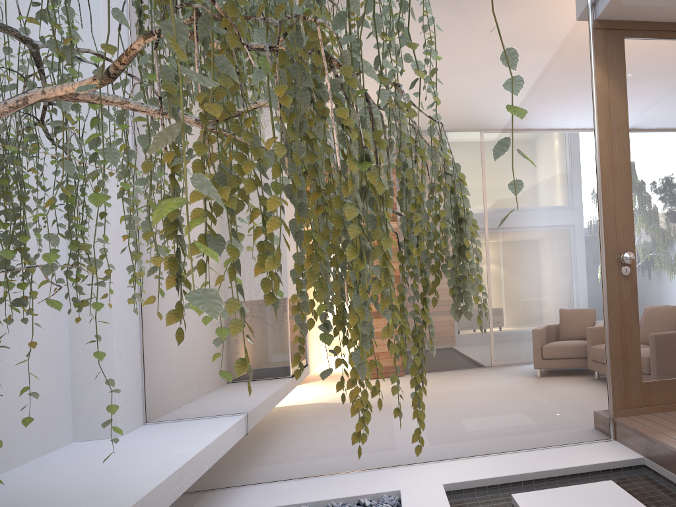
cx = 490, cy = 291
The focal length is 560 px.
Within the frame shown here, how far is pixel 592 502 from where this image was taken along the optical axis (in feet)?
7.95

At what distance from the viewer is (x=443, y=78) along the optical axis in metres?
3.25

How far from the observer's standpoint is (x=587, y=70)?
3427mm

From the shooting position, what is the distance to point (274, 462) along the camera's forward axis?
9.89 feet

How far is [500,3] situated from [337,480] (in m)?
2.88

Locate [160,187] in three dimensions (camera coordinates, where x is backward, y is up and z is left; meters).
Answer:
(-1.54, 0.29, 0.93)

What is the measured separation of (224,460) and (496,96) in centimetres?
253

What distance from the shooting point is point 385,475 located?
9.87 ft

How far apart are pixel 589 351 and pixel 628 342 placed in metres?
0.26

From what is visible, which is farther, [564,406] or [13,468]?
[564,406]

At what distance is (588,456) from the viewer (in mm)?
3105

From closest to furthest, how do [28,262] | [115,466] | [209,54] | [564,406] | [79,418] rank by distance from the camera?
[209,54]
[28,262]
[115,466]
[79,418]
[564,406]

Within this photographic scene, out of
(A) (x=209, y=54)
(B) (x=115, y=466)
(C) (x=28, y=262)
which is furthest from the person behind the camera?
(B) (x=115, y=466)

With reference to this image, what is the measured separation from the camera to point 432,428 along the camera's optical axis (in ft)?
10.5

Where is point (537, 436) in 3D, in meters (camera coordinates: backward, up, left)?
(-3.31, -0.87, -0.28)

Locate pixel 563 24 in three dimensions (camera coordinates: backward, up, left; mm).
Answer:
(-3402, 1636, -393)

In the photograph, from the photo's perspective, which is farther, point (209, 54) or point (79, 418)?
point (79, 418)

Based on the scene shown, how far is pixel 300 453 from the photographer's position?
9.99 feet

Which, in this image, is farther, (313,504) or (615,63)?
(615,63)

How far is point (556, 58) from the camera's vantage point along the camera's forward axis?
11.1ft

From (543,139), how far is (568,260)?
75cm

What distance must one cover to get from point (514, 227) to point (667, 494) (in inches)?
65.7

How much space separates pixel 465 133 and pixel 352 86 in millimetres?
2616
